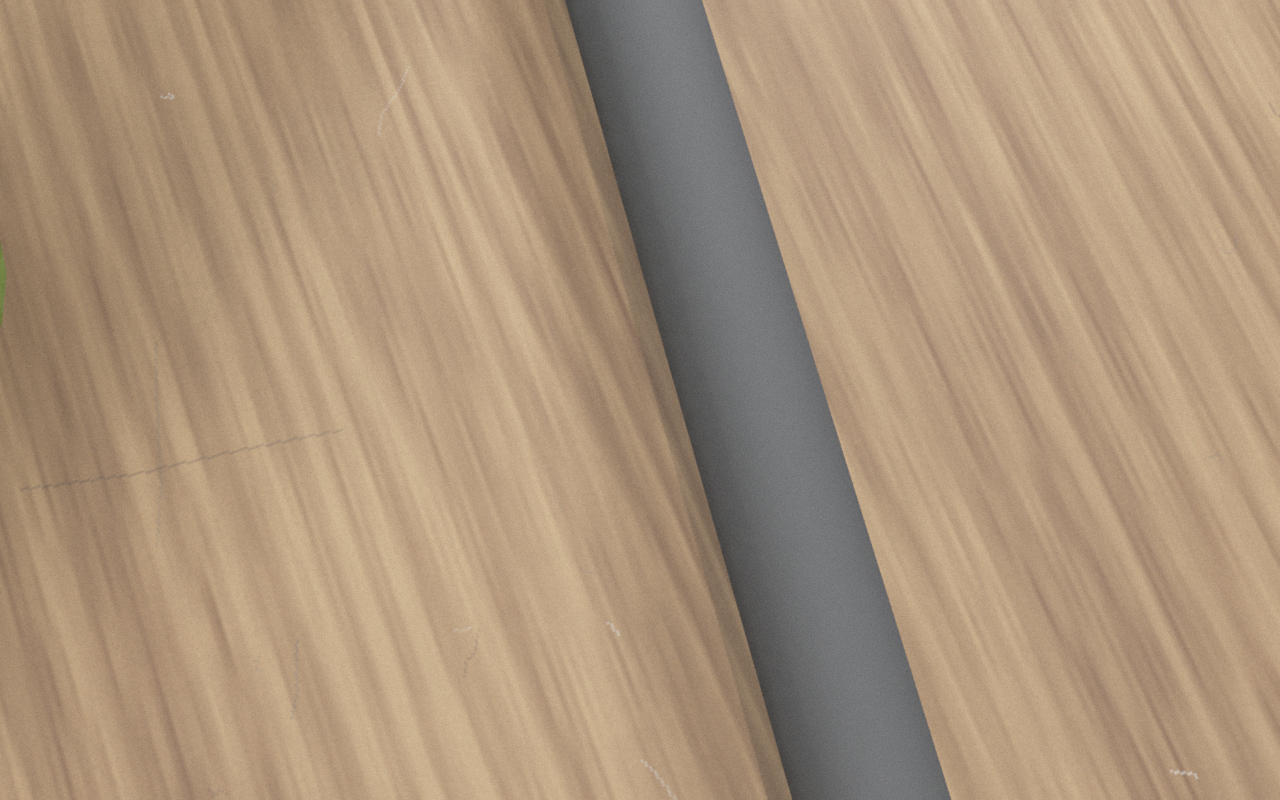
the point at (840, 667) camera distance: 9 inches.
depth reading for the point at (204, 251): 11 inches.
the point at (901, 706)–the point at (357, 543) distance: 4 inches.
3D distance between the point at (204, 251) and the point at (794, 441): 5 inches.
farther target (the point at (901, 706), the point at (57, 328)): The point at (57, 328).
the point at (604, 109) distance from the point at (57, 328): 4 inches.
